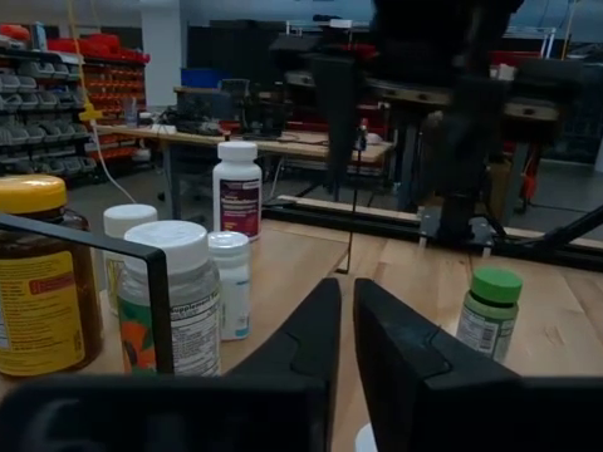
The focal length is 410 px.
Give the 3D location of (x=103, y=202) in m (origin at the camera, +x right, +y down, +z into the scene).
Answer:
(-1.696, -0.198, 3.534)

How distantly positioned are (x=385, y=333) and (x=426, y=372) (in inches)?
0.63

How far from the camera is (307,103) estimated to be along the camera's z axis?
262 mm

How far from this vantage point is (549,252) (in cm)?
67.4

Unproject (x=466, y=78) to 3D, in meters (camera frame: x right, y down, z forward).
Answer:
(0.087, -0.078, 0.211)

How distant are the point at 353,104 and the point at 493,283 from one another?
0.226 metres

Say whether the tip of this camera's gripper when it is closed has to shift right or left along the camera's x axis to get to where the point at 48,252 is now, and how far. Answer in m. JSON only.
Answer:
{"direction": "left", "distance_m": 0.179}

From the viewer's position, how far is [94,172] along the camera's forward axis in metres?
3.991

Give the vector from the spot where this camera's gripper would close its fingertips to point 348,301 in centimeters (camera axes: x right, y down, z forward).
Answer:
(4.4, 7.3, 39.0)

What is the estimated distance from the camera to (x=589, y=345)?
44.5cm

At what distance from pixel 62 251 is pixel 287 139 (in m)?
2.344

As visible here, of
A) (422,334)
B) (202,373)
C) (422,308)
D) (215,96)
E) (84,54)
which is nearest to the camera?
(422,334)

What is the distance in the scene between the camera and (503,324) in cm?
36.4

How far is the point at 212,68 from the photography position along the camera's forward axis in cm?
439.4

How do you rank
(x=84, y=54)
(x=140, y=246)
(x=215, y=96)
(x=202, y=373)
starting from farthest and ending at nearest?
1. (x=84, y=54)
2. (x=215, y=96)
3. (x=202, y=373)
4. (x=140, y=246)

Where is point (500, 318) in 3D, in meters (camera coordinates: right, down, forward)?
(0.181, 0.084, 0.361)

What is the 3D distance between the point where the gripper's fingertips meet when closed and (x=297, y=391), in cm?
7.5

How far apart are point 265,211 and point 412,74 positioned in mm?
611

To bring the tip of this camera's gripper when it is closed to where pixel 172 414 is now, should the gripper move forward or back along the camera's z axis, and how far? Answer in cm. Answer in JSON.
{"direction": "back", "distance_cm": 7.5}

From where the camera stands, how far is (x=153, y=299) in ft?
0.598

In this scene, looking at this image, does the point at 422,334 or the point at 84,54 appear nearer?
the point at 422,334

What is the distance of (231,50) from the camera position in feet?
14.076

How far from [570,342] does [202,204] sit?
11.109 ft

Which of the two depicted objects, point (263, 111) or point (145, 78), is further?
point (145, 78)

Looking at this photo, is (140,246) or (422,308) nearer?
(140,246)

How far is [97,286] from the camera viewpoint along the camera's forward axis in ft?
1.034

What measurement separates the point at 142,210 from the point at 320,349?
0.330 m
